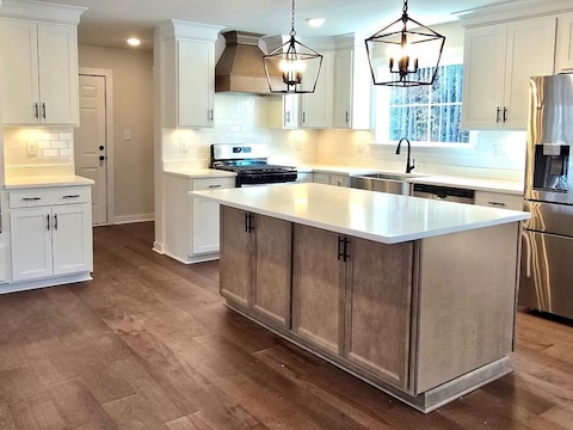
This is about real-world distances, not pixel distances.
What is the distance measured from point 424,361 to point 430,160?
3542 mm

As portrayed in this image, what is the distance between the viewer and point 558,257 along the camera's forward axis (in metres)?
3.97

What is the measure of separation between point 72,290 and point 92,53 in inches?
148

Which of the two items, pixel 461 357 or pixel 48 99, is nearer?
pixel 461 357

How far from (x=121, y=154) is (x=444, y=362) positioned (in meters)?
5.85

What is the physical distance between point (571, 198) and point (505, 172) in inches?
53.0

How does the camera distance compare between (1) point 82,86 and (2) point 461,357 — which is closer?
(2) point 461,357

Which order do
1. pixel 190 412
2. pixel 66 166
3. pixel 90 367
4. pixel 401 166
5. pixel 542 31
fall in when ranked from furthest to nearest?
1. pixel 401 166
2. pixel 66 166
3. pixel 542 31
4. pixel 90 367
5. pixel 190 412

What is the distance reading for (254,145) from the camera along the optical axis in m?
6.58

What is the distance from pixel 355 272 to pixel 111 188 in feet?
17.7

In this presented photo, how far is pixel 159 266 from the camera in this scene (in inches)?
215

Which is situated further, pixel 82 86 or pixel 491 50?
pixel 82 86

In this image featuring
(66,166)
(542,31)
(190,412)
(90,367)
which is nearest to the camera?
(190,412)

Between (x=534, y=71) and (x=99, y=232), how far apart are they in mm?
5223

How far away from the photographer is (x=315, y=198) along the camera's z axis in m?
3.67

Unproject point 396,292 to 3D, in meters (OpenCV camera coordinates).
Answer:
(0.53, 0.37, 2.71)

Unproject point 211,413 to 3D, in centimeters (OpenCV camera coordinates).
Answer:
(-35, 94, 266)

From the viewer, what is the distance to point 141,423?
8.43 ft

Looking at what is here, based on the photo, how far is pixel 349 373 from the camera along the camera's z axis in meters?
3.11

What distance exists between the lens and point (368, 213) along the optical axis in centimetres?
311

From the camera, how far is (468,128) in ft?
16.7

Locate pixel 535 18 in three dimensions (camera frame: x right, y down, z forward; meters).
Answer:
(1.93, -1.53, 4.47)

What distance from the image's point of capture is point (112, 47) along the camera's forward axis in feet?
23.7
